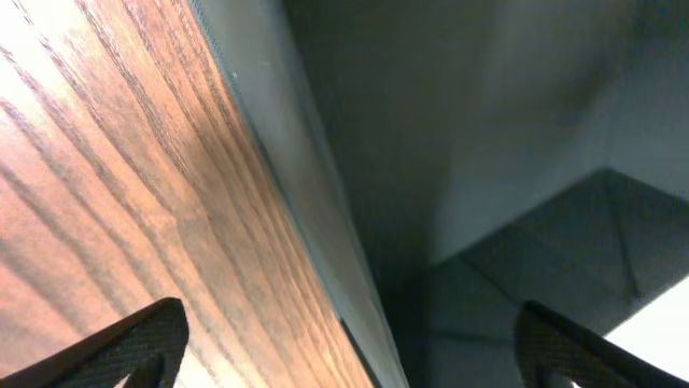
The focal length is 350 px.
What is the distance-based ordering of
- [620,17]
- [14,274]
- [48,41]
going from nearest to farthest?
[48,41] → [14,274] → [620,17]

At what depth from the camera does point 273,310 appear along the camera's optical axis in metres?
0.17

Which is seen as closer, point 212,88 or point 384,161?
point 212,88

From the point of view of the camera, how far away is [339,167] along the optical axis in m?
0.15

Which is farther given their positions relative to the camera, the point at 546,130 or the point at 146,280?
the point at 546,130

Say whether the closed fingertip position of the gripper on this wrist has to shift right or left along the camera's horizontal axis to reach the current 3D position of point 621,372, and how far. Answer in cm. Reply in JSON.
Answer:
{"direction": "right", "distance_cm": 4.8}

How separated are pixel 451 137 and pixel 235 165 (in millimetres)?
98

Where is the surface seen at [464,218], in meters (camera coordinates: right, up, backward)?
(0.066, -0.014, -0.197)

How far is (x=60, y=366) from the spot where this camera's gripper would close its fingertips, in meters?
0.06

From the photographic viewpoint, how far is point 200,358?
16.7 centimetres

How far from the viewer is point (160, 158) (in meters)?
0.12

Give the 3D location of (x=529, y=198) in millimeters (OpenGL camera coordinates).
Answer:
(111, -3, -213)

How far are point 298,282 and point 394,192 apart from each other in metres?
0.06

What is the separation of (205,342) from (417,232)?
11.7cm

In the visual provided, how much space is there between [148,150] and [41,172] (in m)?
0.03

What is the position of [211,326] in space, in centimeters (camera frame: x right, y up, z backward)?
(-6.2, -6.1, -16.0)

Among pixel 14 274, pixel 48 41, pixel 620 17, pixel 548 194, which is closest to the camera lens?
pixel 48 41

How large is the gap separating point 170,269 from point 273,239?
4.2 cm

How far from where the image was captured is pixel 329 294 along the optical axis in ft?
0.60

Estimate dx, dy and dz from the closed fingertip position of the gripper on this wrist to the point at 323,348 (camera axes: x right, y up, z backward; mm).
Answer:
(-13, -56, -109)

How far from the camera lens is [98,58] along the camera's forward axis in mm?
96

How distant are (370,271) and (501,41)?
124mm

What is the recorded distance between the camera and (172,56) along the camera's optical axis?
103 millimetres

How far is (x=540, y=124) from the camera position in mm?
186

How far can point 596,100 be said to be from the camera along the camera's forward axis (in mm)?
196

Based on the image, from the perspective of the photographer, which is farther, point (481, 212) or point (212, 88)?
point (481, 212)

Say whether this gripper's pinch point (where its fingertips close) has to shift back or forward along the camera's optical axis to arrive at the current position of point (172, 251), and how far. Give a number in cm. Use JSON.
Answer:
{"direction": "forward", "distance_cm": 3.8}
